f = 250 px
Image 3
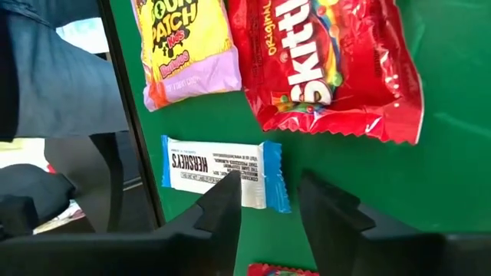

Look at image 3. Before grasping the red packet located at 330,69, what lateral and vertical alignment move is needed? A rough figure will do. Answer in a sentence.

Lining the jaws up with the red packet located at 330,69 requires a translation of 2 centimetres right and 5 centimetres up.

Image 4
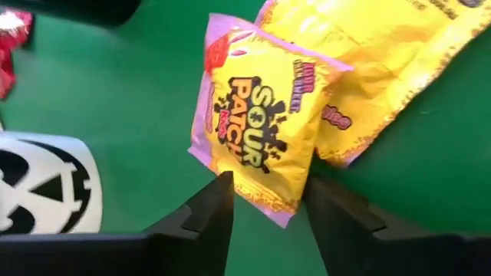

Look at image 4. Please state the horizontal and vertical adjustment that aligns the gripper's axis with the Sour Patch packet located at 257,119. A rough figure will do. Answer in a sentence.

Aligning the claw with the Sour Patch packet located at 257,119 in the end effector's frame takes 1 centimetre left and 3 centimetres up.

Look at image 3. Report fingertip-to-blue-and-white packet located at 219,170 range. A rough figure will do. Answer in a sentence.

Distance from the claw tips to the blue-and-white packet located at 219,170 is estimated at 4 centimetres.

